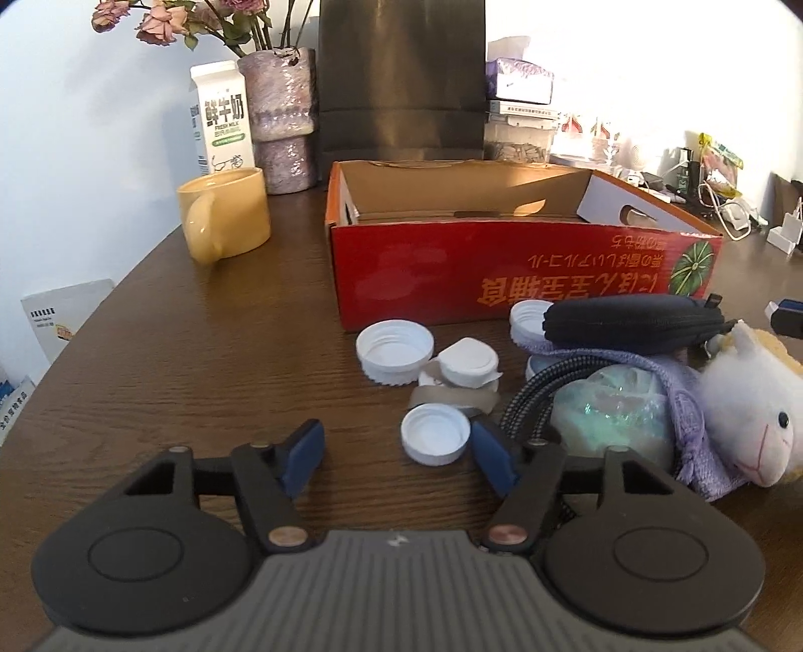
Q1. The black zip pouch never gets reached by a sideways scan starting at the image centre if the scan goes which way, left or right?
A1. left

Q2. If someone said the white flip-top lid is to the right of the black zip pouch in this photo, would they be right?
A2. no

